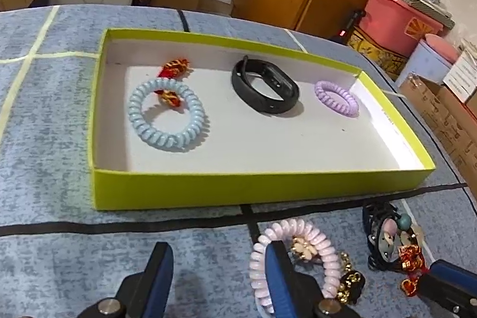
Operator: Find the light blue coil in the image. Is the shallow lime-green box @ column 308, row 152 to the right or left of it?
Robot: Right.
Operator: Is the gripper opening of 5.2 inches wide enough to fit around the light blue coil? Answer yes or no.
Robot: Yes.
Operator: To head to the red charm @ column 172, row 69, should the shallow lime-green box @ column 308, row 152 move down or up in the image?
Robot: Up.
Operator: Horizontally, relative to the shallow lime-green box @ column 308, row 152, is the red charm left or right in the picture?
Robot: Left.
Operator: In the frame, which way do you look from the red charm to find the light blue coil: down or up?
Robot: Down.
